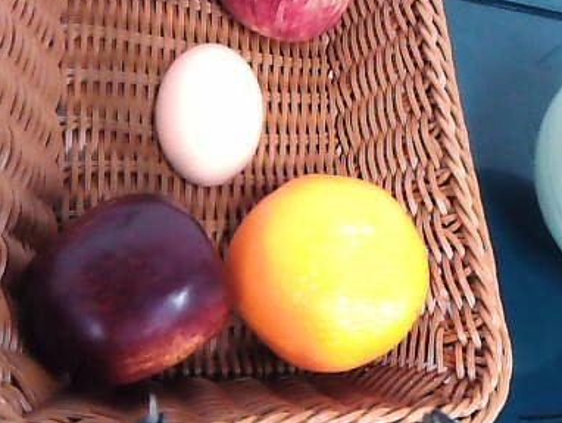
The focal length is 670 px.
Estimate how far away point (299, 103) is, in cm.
33.0
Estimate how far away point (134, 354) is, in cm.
21.3
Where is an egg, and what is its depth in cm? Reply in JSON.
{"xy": [211, 111], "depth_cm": 26.6}
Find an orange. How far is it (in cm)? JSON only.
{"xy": [328, 257], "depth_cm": 23.8}
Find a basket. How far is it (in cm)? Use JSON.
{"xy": [63, 52], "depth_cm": 29.1}
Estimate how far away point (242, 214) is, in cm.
30.0
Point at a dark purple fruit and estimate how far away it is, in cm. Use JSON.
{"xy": [128, 291], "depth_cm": 20.8}
